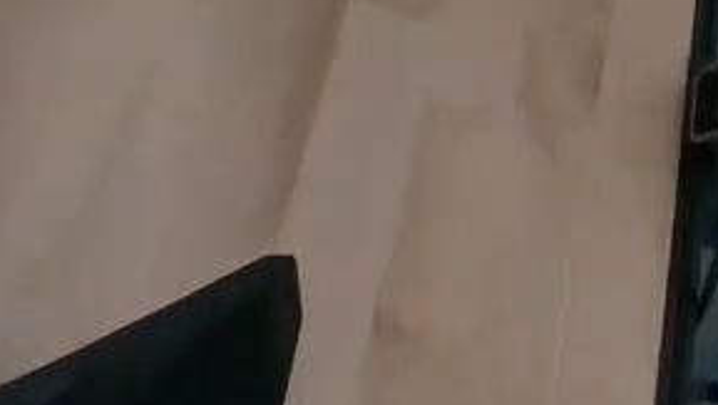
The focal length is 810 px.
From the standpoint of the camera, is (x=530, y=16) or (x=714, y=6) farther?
(x=714, y=6)

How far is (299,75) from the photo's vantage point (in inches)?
13.95

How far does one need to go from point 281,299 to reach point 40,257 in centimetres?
22.9

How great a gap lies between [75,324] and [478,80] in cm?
19.9

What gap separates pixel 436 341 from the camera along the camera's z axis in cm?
35.3

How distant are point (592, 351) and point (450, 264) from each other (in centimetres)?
8.5

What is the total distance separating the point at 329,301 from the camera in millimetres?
341

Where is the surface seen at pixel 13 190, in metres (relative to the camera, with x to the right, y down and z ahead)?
(-0.119, -0.005, 0.311)

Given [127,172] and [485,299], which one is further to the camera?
[485,299]

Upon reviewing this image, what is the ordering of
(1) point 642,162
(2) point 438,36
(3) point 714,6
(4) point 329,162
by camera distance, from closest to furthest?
(4) point 329,162, (2) point 438,36, (1) point 642,162, (3) point 714,6

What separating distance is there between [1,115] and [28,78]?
17 millimetres

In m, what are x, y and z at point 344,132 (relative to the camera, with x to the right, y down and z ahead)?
(-0.005, -0.030, 0.357)

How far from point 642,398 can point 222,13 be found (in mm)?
265

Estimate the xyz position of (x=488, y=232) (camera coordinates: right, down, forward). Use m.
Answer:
(0.061, 0.014, 0.371)

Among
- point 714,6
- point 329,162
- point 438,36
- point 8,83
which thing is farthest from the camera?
point 714,6

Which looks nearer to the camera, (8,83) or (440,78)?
(8,83)

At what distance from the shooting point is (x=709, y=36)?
442 millimetres

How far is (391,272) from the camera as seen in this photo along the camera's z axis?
0.352m

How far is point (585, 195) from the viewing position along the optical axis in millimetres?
394

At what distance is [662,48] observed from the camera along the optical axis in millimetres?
430

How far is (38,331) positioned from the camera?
1.003 ft

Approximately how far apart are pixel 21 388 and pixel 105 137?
263 millimetres

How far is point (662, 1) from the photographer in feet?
1.433
